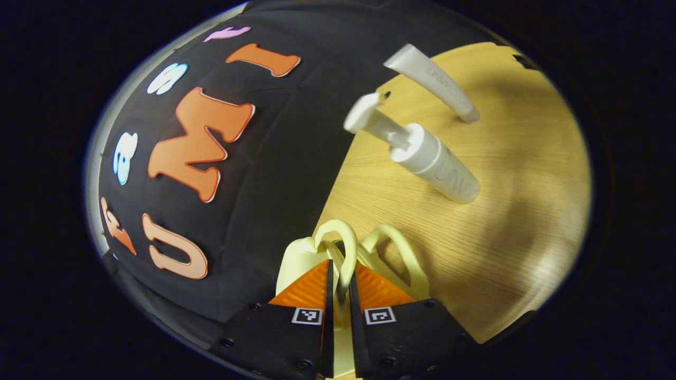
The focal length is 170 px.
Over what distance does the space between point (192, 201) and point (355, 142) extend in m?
0.669

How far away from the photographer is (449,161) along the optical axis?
143mm

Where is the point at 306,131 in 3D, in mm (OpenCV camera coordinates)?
(-115, -261, 584)

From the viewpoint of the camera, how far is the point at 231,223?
51.3 centimetres

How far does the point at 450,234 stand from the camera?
191 millimetres

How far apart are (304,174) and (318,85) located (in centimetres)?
40.2

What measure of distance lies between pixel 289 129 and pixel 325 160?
0.193 m

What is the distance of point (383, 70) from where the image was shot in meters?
0.492

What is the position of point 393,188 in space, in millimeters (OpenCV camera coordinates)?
(120, -11, 345)

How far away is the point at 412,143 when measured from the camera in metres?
0.138

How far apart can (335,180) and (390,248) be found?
1.450 ft

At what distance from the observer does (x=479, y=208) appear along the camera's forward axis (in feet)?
0.533

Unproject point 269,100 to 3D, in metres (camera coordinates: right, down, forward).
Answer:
(-0.253, -0.393, 0.505)

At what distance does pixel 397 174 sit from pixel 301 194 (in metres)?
0.378

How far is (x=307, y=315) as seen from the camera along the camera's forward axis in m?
0.062

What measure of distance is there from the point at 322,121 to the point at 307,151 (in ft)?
0.515

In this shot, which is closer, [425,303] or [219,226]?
[425,303]

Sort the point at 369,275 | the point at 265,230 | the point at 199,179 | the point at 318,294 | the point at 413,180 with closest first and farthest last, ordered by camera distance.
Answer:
1. the point at 318,294
2. the point at 369,275
3. the point at 413,180
4. the point at 199,179
5. the point at 265,230

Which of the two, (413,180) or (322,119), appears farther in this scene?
(322,119)

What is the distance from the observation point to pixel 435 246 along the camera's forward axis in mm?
206

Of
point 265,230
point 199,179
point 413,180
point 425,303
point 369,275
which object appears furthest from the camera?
point 265,230

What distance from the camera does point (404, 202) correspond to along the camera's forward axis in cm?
30.2
